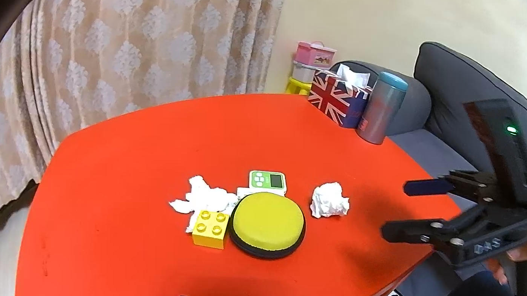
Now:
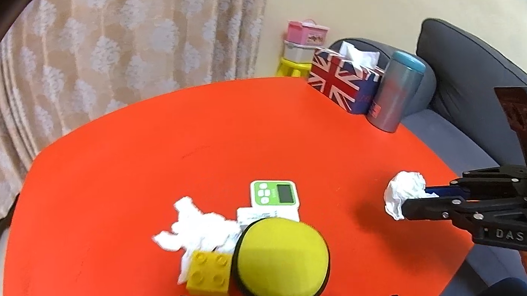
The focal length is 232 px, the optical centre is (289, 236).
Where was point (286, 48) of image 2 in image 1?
[295, 68]
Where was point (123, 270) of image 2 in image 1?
[141, 224]
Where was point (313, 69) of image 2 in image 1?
[312, 88]
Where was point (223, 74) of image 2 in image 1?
[234, 89]
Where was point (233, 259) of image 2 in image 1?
[229, 219]
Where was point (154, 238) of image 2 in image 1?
[170, 203]
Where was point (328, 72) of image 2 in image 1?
[324, 91]
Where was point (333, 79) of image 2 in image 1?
[329, 97]
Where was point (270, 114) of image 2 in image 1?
[272, 123]
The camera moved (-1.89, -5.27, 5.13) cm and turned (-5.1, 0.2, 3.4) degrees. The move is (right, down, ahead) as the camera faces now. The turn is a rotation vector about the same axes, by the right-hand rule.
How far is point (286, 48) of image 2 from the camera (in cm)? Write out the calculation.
Match in image 1: (295, 68)
Lens distortion: too large to triangulate
Depth ~ 111.3 cm
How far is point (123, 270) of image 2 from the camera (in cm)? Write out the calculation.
Match in image 1: (141, 224)
Lens distortion: too large to triangulate
Depth ~ 16.6 cm
